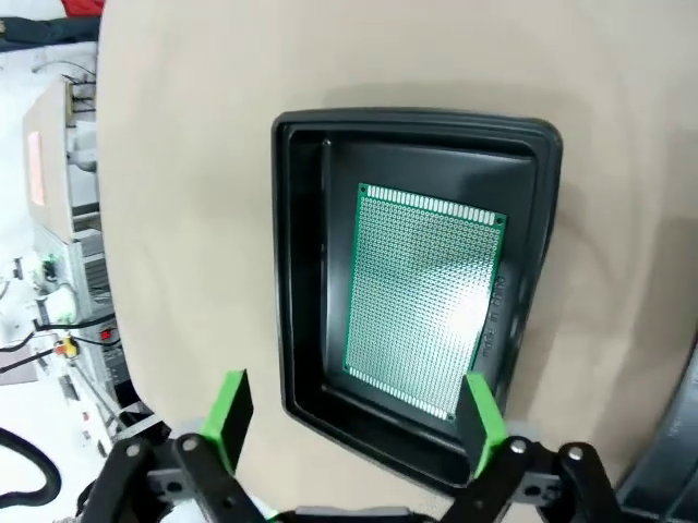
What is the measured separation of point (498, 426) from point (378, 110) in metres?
0.128

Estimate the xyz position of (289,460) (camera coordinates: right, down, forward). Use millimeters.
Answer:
(-54, 169, 319)

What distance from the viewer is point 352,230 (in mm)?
213

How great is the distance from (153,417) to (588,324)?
1.983 m

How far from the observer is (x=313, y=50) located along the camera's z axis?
0.198 metres

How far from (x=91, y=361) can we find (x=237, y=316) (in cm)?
142.0

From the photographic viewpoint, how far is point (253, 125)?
0.240 m

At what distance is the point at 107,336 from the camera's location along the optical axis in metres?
1.709

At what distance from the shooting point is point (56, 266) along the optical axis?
1.353m

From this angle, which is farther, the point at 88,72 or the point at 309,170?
the point at 88,72

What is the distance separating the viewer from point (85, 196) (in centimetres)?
220.6

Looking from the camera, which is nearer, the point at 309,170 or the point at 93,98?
the point at 309,170

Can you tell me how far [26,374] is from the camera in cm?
188.0

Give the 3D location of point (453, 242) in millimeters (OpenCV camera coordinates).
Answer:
(49, -14, 180)

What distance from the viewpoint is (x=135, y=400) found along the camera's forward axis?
227.2cm

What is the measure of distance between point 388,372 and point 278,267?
89mm

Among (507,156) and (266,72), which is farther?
(266,72)

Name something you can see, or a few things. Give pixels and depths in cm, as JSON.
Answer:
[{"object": "tray", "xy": [300, 271], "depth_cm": 22.0}, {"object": "board", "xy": [423, 300], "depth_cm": 19.9}]
